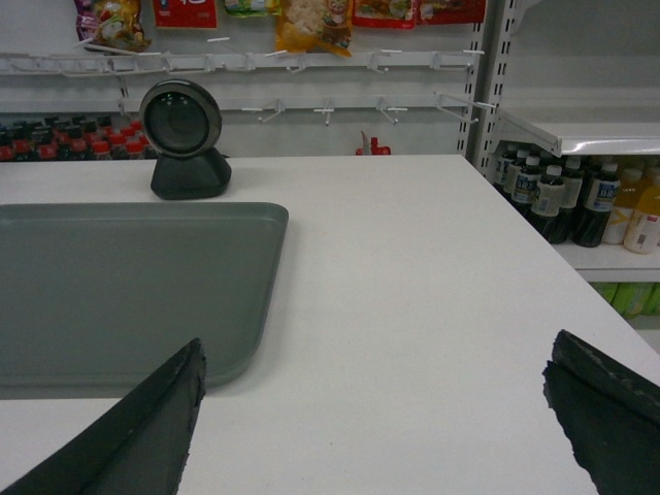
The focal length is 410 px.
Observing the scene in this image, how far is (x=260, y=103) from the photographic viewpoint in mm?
1099

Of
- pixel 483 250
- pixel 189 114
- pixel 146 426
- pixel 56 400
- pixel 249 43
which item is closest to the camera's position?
pixel 146 426

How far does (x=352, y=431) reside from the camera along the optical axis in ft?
0.759

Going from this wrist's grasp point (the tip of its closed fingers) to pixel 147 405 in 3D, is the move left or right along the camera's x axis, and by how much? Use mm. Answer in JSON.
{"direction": "left", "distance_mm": 44}

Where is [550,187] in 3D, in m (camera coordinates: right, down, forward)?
(0.483, -0.158, 0.948)

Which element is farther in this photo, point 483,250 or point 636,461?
point 483,250

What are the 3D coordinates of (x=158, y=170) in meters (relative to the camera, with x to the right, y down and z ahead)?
(-0.228, -0.108, 0.523)

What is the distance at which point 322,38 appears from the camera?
977 mm

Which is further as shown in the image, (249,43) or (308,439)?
(249,43)

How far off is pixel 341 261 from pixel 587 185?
87.4 centimetres

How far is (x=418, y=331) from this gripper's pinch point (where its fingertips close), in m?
0.213

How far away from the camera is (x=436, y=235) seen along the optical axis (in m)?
0.446

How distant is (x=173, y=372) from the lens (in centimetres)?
8.4

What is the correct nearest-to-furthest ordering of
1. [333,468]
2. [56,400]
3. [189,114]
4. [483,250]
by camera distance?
[333,468] < [56,400] < [483,250] < [189,114]

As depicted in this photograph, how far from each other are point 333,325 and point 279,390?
7.0cm

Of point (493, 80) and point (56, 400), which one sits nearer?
point (56, 400)

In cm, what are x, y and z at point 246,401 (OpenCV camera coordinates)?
(-5.5, 8.8, 24.9)

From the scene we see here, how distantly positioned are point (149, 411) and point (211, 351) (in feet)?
0.739

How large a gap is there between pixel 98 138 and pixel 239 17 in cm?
47.0

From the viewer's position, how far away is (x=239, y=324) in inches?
12.33

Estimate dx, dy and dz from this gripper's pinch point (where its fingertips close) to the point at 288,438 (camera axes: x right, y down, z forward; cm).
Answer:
(-3.7, 7.8, 12.6)

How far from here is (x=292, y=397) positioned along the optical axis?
0.252m

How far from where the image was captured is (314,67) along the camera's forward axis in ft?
3.468

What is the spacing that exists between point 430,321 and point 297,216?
226mm

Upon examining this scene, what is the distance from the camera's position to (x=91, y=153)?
100.2cm

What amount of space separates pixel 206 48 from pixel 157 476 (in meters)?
1.131

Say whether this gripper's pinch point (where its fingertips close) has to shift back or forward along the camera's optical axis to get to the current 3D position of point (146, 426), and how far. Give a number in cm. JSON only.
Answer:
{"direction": "back", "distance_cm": 2.7}
